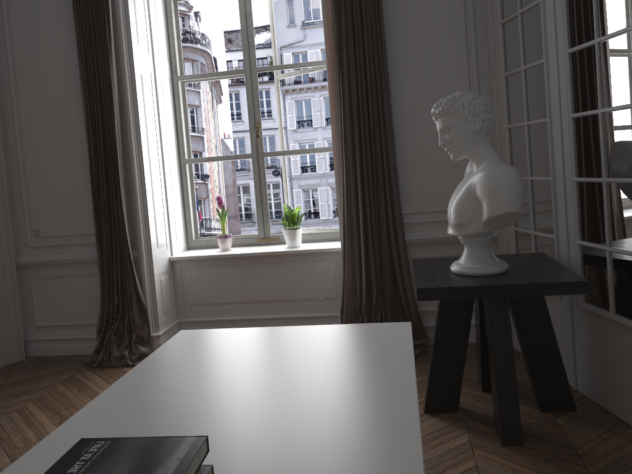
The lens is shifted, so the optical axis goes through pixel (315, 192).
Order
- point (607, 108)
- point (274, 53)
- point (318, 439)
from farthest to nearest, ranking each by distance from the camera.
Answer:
point (274, 53) > point (607, 108) > point (318, 439)

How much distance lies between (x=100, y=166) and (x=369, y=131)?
2.07 metres

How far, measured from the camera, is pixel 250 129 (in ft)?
15.6

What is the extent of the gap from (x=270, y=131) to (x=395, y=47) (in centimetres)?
394

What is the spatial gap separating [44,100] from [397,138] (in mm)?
2776

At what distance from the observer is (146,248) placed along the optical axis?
167 inches

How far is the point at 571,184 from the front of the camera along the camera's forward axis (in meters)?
2.88

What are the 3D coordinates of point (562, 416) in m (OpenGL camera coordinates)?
(1.24, -1.12, -2.74)

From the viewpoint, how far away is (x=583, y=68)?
2.73 metres

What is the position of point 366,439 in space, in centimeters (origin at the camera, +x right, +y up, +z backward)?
(11, -54, -119)

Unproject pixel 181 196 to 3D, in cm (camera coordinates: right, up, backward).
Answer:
(-120, -3, -486)

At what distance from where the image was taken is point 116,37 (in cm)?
417

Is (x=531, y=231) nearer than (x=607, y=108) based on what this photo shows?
No

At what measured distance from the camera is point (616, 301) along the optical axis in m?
2.62

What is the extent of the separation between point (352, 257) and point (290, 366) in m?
2.27

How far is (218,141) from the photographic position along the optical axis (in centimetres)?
764

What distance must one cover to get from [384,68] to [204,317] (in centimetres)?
251

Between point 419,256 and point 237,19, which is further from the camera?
point 237,19

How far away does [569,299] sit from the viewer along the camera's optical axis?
300 centimetres

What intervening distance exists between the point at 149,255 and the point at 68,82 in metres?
1.50

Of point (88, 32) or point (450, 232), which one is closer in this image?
point (450, 232)

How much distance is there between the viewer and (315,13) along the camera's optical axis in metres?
7.48

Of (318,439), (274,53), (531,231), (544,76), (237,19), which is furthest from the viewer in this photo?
(237,19)
